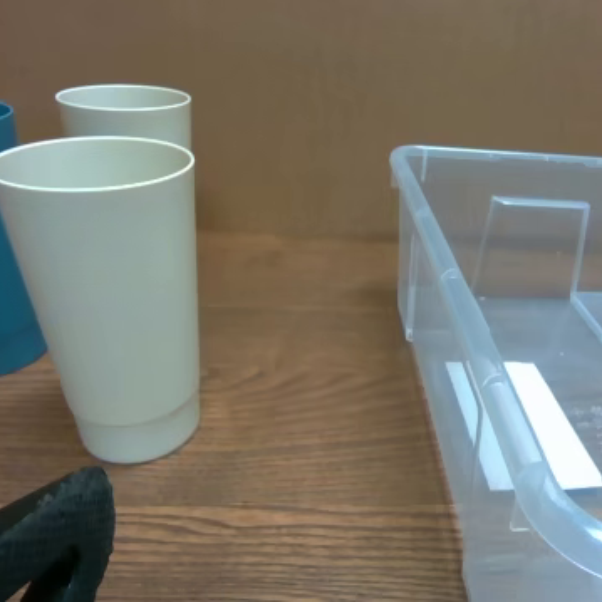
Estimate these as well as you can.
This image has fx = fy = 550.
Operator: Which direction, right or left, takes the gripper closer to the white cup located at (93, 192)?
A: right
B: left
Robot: B
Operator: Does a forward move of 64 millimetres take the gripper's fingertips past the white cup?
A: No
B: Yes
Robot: A
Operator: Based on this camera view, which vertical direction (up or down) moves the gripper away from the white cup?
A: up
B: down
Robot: B
